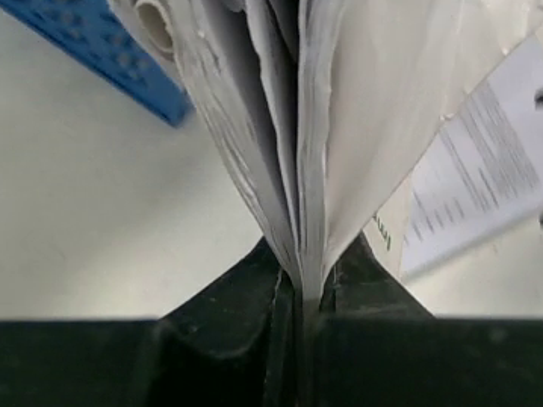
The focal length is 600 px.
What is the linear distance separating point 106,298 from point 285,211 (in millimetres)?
390

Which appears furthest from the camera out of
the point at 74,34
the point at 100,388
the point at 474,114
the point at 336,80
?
the point at 474,114

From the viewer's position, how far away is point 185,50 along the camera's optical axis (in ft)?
0.319

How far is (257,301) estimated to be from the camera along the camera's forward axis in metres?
0.089

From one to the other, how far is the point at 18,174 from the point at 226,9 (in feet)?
1.386

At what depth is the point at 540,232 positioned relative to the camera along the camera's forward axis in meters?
0.547

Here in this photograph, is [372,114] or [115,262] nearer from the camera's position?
[372,114]

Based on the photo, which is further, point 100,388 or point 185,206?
point 185,206

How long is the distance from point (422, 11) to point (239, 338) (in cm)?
6.0

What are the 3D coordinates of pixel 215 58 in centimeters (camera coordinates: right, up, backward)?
(-0.9, 2.3, -9.5)

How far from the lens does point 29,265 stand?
46.2 centimetres

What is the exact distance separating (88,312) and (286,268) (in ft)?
1.278

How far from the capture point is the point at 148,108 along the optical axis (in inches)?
19.62

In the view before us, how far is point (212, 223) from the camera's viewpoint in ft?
1.617

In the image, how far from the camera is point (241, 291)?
9.4 centimetres

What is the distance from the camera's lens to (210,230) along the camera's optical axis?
491mm

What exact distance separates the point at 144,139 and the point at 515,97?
1.165 feet

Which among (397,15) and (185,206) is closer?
(397,15)

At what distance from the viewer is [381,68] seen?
0.094m

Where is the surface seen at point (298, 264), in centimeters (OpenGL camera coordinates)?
(0.5, -1.0, -10.1)

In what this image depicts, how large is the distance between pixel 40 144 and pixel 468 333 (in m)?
0.491

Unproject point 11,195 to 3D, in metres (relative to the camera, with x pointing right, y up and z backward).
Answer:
(-0.193, 0.007, -0.470)

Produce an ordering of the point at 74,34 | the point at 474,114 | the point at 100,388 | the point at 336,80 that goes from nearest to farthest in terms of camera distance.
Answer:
the point at 100,388
the point at 336,80
the point at 74,34
the point at 474,114
